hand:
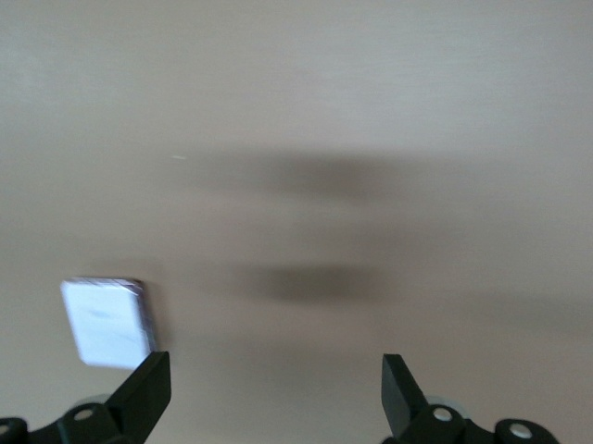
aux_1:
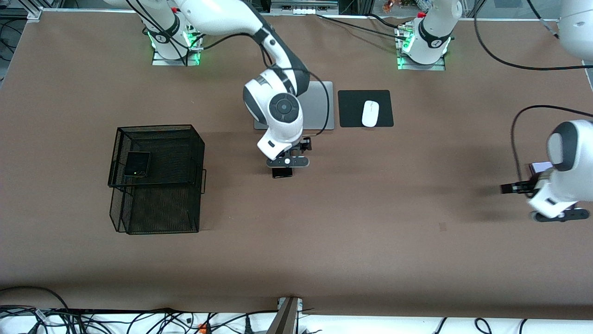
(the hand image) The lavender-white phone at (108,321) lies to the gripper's left.
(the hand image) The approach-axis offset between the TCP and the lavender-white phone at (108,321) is 16.9 centimeters.
